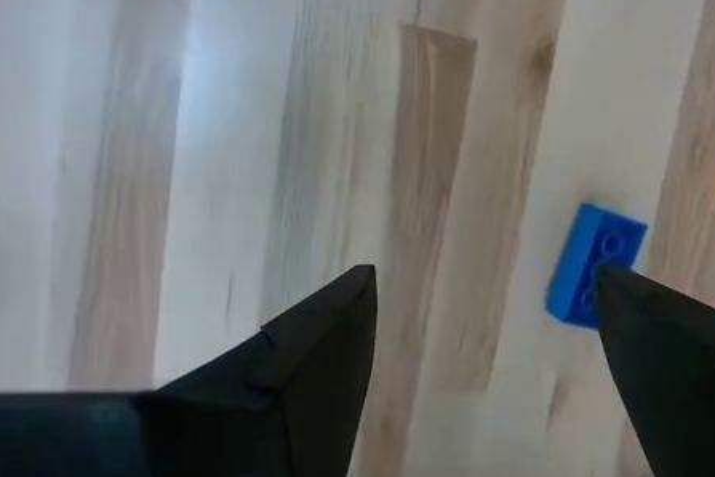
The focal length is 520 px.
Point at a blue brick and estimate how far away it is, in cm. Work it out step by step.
Position in the image: (608, 234)
Edge pixels: (573, 323), (615, 213)
Size in the image = √((615 − 573)² + (323 − 213)²) = 118 px
Real size ≈ 6.4 cm
Depth = focal length × real size / size in the image = 520 × 6.4 / 118 = 28.2 cm
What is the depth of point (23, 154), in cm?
20.7
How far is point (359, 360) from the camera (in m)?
0.091
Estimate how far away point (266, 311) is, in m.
0.250
